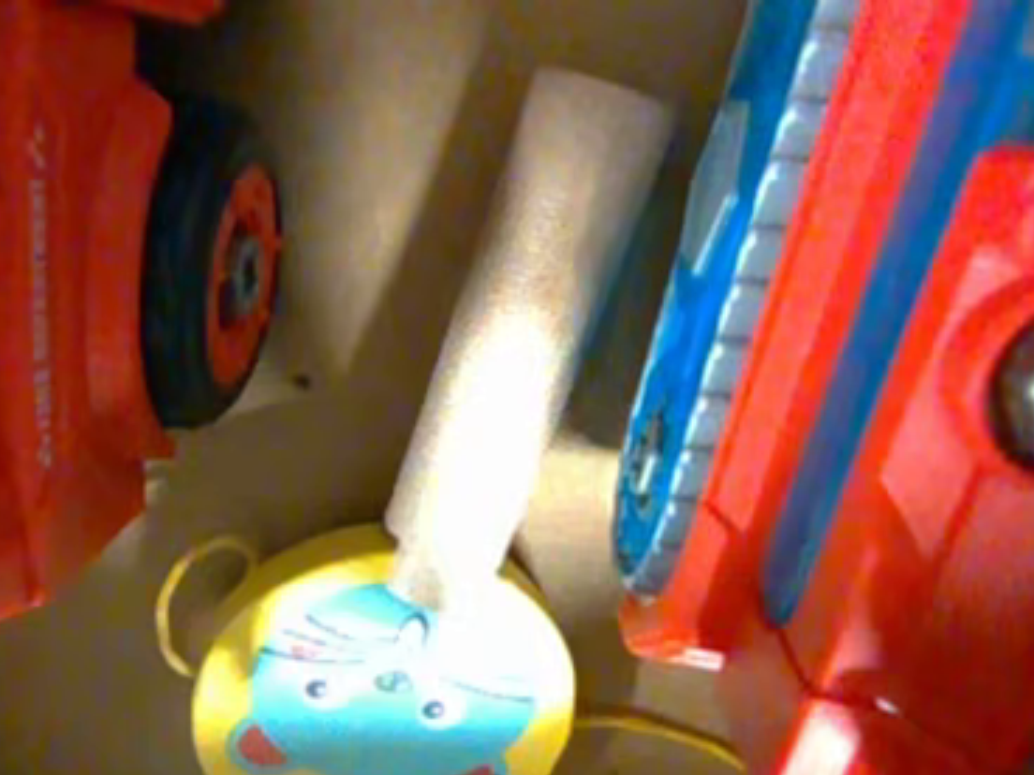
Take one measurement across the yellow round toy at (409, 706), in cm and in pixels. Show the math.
Real size: about 4.8 cm
Endpoints: (210, 648), (561, 751)
Apparent size = sqrt((561 - 210)^2 + (751 - 648)^2) = 366 px
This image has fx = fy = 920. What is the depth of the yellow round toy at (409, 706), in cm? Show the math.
Depth = focal length * real size / apparent size = 920 * 4.8 / 366 = 12.1 cm
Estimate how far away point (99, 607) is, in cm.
13.4
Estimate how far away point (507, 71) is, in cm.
9.8
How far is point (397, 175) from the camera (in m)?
0.10
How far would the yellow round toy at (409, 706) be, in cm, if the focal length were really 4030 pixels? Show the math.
Depth = focal length * real size / apparent size = 4030 * 4.8 / 366 = 52.9 cm
